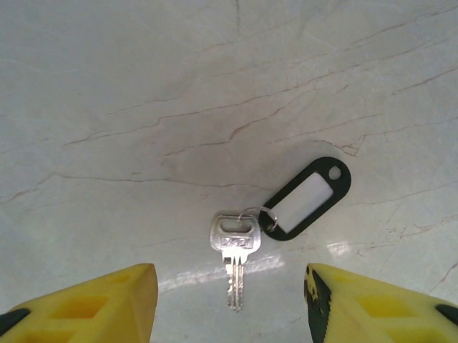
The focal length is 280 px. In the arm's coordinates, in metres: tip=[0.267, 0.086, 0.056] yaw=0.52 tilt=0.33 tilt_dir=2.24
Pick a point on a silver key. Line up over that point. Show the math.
Silver key: at (235, 246)
Where the gripper would land: (234, 231)
Error right in the image ~ 0.000 m
Error up in the image ~ -0.008 m
Image right, in the arm's axes = (cos(yaw), sin(yaw)) = (cos(0.52), sin(0.52)) = (0.868, 0.497)
Image up, in the arm's axes = (-sin(yaw), cos(yaw)) = (-0.497, 0.868)
Move = error right * image right + error up * image up = 0.000 * (0.868, 0.497) + (-0.008) * (-0.497, 0.868) = (0.004, -0.007) m
Target = tip + move = (0.267, 0.086) + (0.004, -0.007) = (0.271, 0.079) m
Distance to move = sqrt(0.004**2 + (-0.007)**2) = 0.008 m
Lined up to begin with (within 0.02 m)? 0.008 < 0.02, so yes
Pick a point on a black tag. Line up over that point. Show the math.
Black tag: at (309, 199)
Where the gripper would land: (234, 231)
Error right in the image ~ 0.036 m
Error up in the image ~ 0.016 m
Image right, in the arm's axes = (cos(yaw), sin(yaw)) = (cos(0.52), sin(0.52)) = (0.868, 0.497)
Image up, in the arm's axes = (-sin(yaw), cos(yaw)) = (-0.497, 0.868)
Move = error right * image right + error up * image up = 0.036 * (0.868, 0.497) + 0.016 * (-0.497, 0.868) = (0.023, 0.032) m
Target = tip + move = (0.267, 0.086) + (0.023, 0.032) = (0.290, 0.118) m
Distance to move = sqrt(0.023**2 + 0.032**2) = 0.039 m
Lined up to begin with (within 0.02 m)? 0.039 >= 0.02, so no
